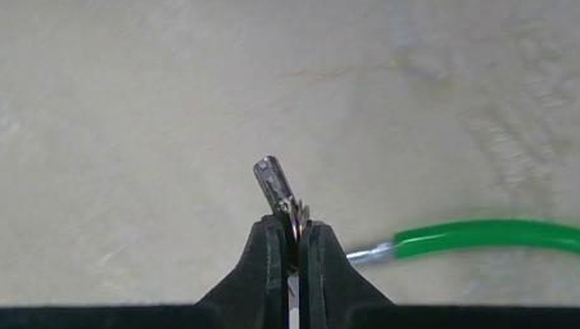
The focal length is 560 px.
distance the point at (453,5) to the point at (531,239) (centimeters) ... 11.7
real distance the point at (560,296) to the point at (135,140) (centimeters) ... 22.0
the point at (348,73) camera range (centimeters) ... 26.9
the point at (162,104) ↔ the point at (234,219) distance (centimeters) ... 6.6
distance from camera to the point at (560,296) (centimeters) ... 27.3
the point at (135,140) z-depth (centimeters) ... 27.3
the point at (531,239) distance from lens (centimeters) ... 26.1
